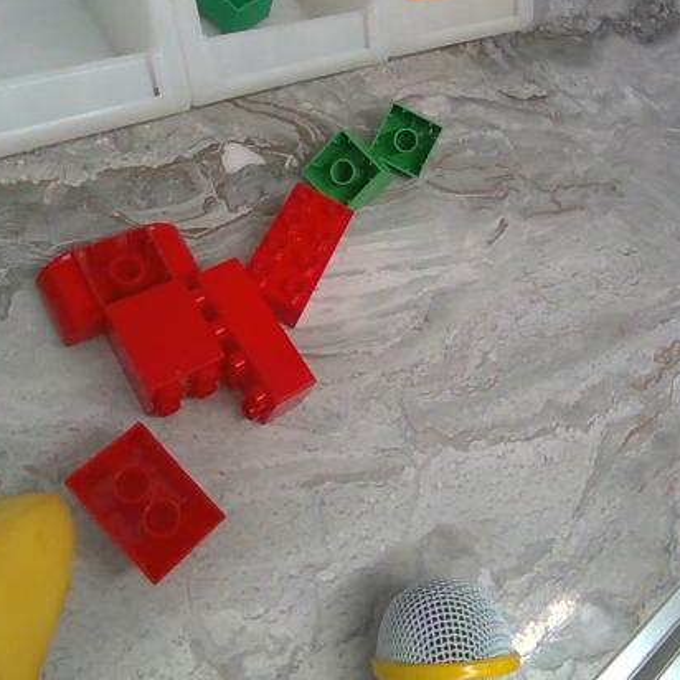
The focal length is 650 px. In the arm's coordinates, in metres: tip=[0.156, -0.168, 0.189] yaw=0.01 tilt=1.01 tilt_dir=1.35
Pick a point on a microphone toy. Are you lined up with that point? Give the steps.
Microphone toy: pixel (446, 631)
Spot straight below the gripper: (234, 607)
Offset right in the image ≈ 0.067 m
Offset up in the image ≈ -0.008 m
Image right, in the arm's axes = (cos(yaw), sin(yaw)) = (cos(0.01), sin(0.01)) = (1.000, 0.010)
Image up, in the arm's axes = (-sin(yaw), cos(yaw)) = (-0.010, 1.000)
Move = offset right * image right + offset up * image up = 0.067 * (1.000, 0.010) + (-0.008) * (-0.010, 1.000) = (0.067, -0.007) m
Target = tip + move = (0.156, -0.168) + (0.067, -0.007) = (0.223, -0.175) m
Distance to move = sqrt(0.067^2 + (-0.007)^2) = 0.067 m
Lined up (within 0.02 m)? 0.067 >= 0.02, so no
